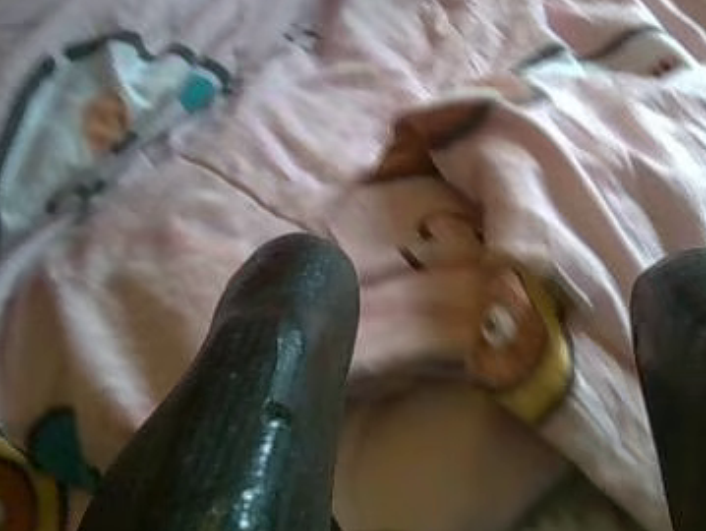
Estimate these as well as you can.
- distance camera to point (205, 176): 42 cm.
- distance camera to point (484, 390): 29 cm.
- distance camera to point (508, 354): 29 cm.
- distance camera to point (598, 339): 30 cm.
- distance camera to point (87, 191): 41 cm.
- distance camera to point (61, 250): 40 cm.
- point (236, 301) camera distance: 9 cm.
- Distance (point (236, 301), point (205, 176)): 34 cm.
